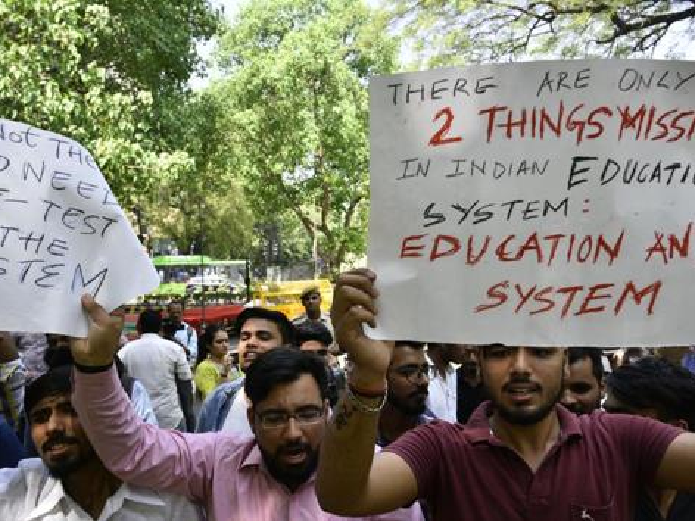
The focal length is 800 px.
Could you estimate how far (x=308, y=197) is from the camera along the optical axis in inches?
1258

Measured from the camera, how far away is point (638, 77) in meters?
1.82

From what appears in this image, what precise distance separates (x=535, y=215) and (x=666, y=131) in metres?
0.35

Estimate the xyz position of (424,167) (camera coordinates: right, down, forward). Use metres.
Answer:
(0.18, -0.22, 1.88)

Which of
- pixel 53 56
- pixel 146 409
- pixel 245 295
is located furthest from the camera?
pixel 245 295

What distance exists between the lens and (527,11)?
10.7 metres

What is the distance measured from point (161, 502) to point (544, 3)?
9.68 meters

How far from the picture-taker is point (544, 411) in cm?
200

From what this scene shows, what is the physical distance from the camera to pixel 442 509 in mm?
1990

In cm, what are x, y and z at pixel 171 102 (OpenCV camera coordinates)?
(-301, -271, 1380)

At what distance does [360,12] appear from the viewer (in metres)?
22.7

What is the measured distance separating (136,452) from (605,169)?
1.49m

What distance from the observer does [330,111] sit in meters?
28.7

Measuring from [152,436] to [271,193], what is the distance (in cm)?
2936

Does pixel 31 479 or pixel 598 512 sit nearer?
pixel 598 512

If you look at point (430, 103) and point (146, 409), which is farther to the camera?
point (146, 409)

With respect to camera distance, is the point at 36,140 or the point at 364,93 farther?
the point at 364,93

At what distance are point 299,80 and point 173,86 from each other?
14865mm

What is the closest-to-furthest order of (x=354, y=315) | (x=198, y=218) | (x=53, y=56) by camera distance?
(x=354, y=315) < (x=53, y=56) < (x=198, y=218)

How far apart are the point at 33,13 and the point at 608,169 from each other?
9378 millimetres

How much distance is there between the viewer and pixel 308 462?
244 centimetres

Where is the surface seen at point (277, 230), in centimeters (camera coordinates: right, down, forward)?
(-527, -228, 6065)

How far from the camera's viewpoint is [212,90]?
101 ft
